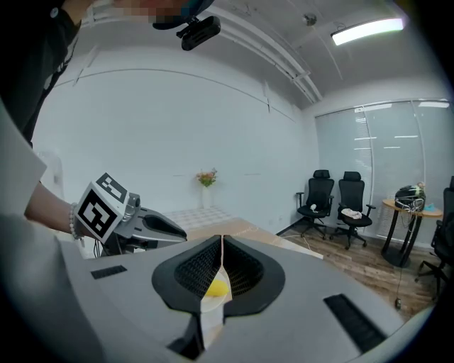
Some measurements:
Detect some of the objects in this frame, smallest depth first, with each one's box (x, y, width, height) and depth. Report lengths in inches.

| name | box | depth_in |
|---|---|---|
| flower bouquet | [196, 168, 22, 19] | 34.5 |
| white flower vase | [201, 186, 11, 23] | 36.5 |
| black office chair | [297, 170, 37, 70] | 64.3 |

